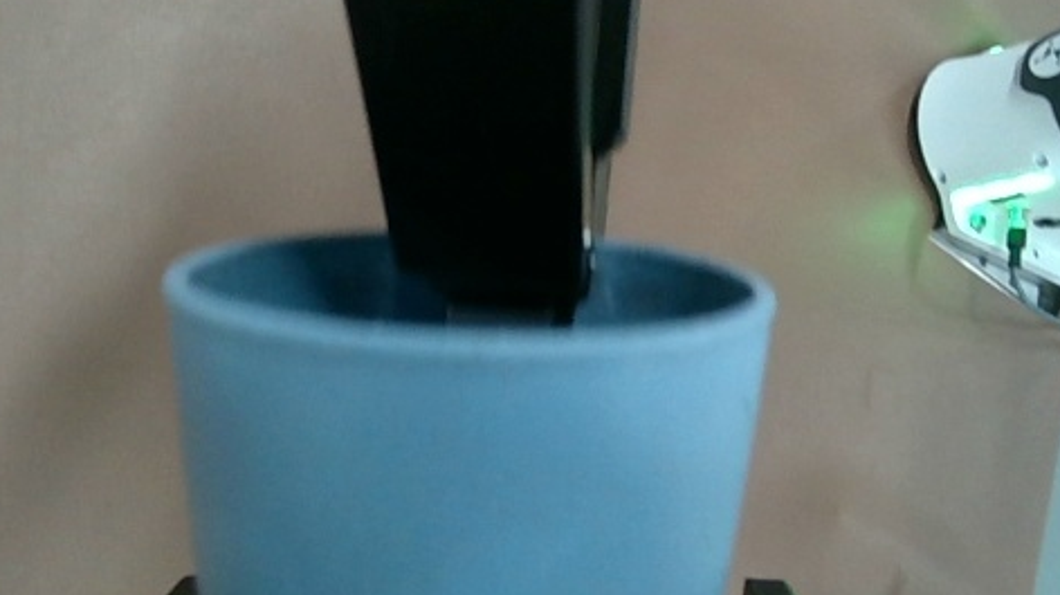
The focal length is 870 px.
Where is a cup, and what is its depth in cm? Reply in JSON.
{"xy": [465, 528], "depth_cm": 10.7}
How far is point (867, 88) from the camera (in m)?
0.70
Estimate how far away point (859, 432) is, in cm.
64.4
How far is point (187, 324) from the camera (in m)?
0.11
